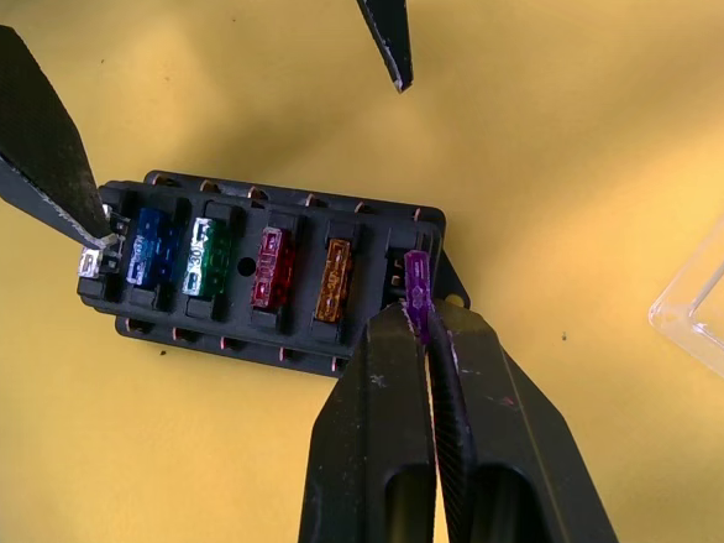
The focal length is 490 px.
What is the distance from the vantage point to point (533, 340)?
0.425 ft

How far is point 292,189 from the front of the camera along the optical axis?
5.38 inches

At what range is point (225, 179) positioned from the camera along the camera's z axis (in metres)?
0.141

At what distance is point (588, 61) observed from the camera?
5.40 inches

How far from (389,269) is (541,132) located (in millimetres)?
61

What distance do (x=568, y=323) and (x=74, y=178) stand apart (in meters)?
0.127

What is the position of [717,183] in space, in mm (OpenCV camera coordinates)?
(95, -23, 126)

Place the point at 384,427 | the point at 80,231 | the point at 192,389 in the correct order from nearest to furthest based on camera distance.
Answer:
the point at 384,427, the point at 80,231, the point at 192,389

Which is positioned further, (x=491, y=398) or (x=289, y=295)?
(x=289, y=295)

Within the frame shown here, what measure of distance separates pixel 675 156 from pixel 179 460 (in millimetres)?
164

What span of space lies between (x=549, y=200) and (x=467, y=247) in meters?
0.026

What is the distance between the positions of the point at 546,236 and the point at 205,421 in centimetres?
11.1

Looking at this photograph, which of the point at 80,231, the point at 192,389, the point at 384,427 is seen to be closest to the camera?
the point at 384,427

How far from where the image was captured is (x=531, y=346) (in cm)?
13.0

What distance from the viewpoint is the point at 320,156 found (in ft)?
0.489

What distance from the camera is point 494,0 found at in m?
0.143

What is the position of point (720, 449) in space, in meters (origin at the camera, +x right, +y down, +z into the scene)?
(0.089, 0.044, 0.117)

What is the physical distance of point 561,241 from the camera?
0.434 ft

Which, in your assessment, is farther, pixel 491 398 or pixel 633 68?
pixel 633 68

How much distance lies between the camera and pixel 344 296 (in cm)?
12.1

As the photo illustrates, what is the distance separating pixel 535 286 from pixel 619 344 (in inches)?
1.03

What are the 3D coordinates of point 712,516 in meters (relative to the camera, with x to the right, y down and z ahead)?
(0.086, 0.060, 0.116)
